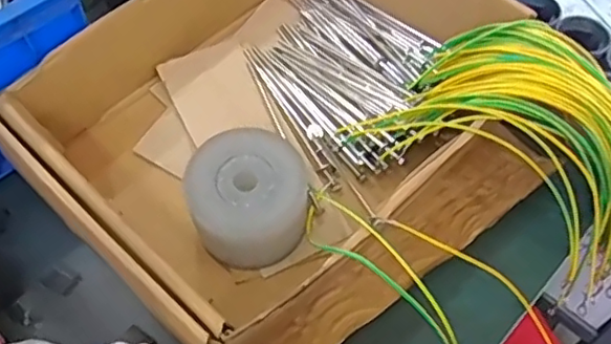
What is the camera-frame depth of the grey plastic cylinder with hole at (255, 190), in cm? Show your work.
Opposite edges: (247, 127), (247, 270)
Physical size parallel to the image plane ≈ 10.7 cm
Apparent size = 270 - 127 = 143 px
Focal length ≈ 640 px
Depth = focal length * physical size / apparent size = 640 * 10.7 / 143 = 47.9 cm
